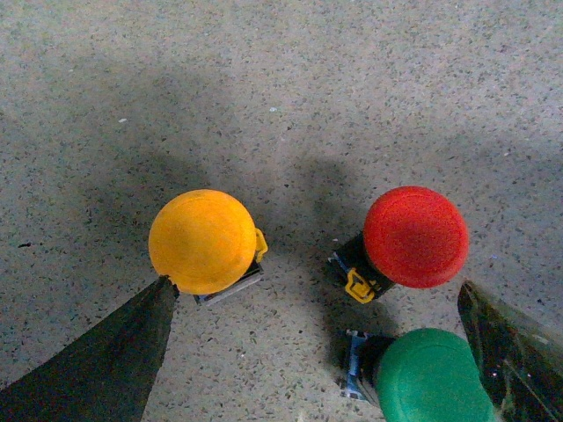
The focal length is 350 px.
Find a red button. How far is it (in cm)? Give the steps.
Location: (415, 236)
Edge pixels: (363, 236), (468, 236)
Size in pixels = 468 - 363 = 105 px
Real size ≈ 3.7 cm
Depth = focal length * real size / size in pixels = 350 * 3.7 / 105 = 12.3 cm
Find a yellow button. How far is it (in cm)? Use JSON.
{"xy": [202, 240], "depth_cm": 11.8}
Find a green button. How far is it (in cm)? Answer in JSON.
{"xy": [431, 376], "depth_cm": 10.2}
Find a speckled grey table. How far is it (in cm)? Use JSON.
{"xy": [290, 106], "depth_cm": 22.6}
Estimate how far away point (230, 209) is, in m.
0.122
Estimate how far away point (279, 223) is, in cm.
20.1
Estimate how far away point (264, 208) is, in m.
0.204
